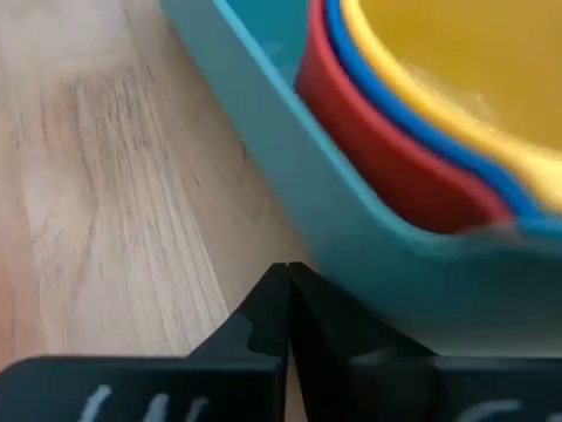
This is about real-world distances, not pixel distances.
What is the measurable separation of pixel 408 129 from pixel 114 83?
0.107 metres

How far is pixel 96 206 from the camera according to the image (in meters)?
0.109

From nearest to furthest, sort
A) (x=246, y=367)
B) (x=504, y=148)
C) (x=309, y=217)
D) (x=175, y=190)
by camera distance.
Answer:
(x=246, y=367)
(x=504, y=148)
(x=309, y=217)
(x=175, y=190)

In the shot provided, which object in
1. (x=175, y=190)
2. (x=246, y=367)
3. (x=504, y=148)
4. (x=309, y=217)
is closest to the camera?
(x=246, y=367)

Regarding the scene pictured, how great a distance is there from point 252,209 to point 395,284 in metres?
0.056

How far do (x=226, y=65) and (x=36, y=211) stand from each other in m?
0.070

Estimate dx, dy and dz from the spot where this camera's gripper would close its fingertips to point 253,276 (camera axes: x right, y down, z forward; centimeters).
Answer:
(-0.9, 0.0, 0.0)

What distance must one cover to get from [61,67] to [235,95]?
0.237ft

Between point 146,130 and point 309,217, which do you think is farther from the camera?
point 146,130

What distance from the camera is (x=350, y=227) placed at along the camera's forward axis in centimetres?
8.1

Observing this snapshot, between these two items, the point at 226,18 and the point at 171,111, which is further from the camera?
the point at 171,111

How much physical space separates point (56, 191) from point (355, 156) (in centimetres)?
8.7

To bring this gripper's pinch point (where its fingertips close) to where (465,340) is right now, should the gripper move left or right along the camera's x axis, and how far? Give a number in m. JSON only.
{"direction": "right", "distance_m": 0.036}

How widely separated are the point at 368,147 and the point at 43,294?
0.089 meters

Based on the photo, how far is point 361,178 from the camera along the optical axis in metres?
0.078

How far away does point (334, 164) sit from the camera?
79 millimetres

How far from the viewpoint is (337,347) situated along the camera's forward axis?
0.205 ft

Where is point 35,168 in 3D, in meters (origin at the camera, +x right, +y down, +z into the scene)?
(-0.076, -0.013, 0.110)

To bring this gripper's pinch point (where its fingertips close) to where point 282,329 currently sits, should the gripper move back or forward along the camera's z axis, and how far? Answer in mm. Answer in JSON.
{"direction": "back", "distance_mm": 42}

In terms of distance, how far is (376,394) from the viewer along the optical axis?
0.161ft

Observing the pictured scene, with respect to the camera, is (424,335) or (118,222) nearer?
(424,335)

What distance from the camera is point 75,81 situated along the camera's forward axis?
129mm

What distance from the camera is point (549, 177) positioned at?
2.54 inches

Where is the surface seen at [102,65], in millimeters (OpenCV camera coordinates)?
(-66, -54, 135)

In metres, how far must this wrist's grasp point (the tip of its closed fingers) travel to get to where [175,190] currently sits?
0.044

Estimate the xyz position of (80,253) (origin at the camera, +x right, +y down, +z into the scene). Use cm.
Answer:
(-5.6, 1.2, 10.1)

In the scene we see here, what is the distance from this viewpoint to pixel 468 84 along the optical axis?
0.157 metres
